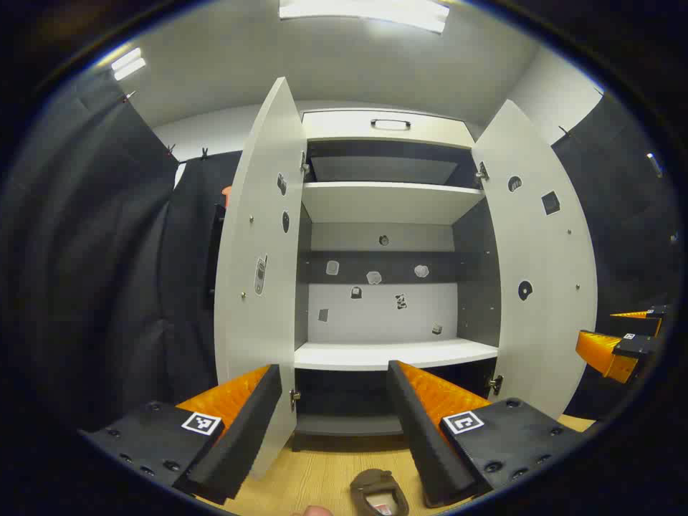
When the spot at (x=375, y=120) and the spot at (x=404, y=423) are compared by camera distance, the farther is the spot at (x=375, y=120).
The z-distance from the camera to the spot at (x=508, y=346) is 14.4 inches.
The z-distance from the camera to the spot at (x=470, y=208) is 25.5 inches.
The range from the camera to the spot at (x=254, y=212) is 11.1 inches.
